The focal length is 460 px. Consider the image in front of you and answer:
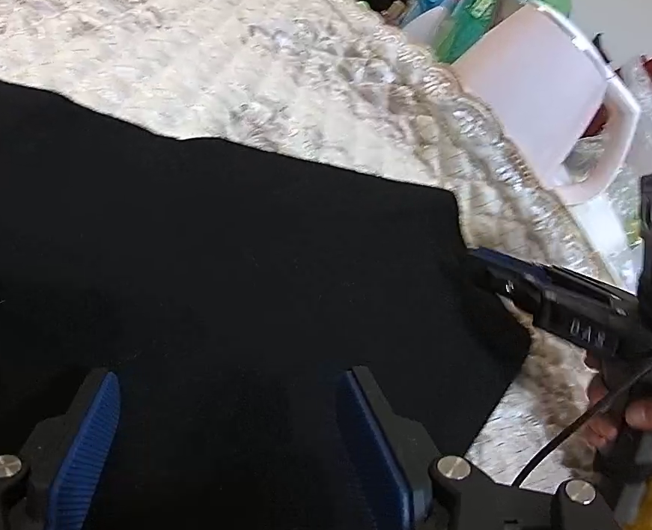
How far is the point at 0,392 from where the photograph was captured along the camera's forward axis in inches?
3.76

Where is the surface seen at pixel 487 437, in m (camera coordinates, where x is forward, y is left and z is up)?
(0.219, -0.088, -0.089)

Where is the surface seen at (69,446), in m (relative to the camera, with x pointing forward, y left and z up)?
(0.072, 0.047, -0.036)

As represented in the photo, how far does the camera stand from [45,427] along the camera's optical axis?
7.7 centimetres

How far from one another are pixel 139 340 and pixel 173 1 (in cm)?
32.2

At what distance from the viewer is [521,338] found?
0.297 m

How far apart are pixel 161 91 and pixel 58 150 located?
0.101 metres

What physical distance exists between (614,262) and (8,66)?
0.495 metres

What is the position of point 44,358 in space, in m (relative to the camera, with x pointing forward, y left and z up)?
(0.109, 0.078, -0.028)

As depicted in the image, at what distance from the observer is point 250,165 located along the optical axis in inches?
8.80

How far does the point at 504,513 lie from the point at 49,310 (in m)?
0.129

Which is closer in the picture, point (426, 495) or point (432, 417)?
point (426, 495)

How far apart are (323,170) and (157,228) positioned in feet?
0.399

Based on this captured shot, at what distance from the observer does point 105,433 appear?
9.1 cm

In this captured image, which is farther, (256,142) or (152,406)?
(256,142)

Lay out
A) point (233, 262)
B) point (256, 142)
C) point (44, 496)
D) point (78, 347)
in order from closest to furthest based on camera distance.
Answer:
point (44, 496) < point (78, 347) < point (233, 262) < point (256, 142)

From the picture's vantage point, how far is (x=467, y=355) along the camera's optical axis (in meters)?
0.246

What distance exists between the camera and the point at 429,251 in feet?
0.926

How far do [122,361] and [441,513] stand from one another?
0.101 meters

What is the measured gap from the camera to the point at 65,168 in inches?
5.81

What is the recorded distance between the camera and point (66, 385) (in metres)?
0.110

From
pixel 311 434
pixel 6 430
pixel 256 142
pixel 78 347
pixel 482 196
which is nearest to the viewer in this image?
pixel 6 430

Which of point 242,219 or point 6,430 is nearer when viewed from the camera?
point 6,430
